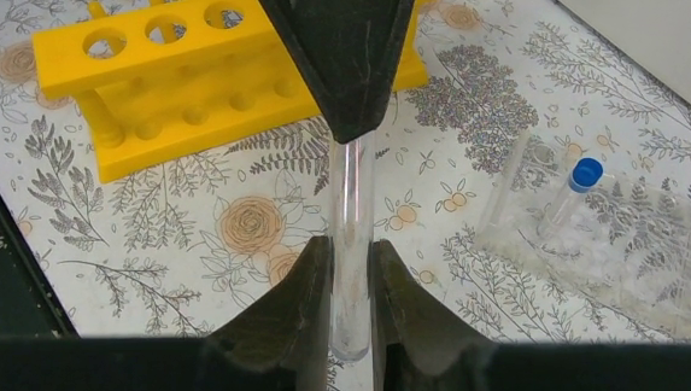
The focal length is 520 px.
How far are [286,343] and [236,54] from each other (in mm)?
325

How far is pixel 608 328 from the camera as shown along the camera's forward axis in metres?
0.307

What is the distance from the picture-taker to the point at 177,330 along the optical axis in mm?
297

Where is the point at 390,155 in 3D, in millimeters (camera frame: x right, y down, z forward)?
(30, -28, 355)

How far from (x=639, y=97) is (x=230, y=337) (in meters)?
0.401

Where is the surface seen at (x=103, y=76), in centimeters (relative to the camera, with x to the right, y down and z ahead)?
(-12.4, -6.1, 26.6)

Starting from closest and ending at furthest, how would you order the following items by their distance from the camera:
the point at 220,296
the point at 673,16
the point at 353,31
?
the point at 353,31
the point at 220,296
the point at 673,16

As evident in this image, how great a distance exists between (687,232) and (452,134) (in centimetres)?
16.7

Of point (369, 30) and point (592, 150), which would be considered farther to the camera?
point (592, 150)

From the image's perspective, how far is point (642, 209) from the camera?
34.3 cm

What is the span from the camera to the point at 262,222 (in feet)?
1.079

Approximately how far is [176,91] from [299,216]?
122mm

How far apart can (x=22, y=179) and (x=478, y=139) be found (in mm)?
303

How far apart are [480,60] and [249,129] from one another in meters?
0.184

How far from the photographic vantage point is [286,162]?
1.147 ft

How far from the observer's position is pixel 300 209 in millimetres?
334

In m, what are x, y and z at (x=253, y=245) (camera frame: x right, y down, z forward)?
(-0.056, 0.031, 0.322)

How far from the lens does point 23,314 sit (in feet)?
0.969

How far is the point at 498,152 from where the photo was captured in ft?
1.179

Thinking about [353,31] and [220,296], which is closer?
[353,31]

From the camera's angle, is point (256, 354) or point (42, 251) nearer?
point (256, 354)

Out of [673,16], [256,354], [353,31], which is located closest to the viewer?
[256,354]

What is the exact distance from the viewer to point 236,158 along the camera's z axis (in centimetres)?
34.9
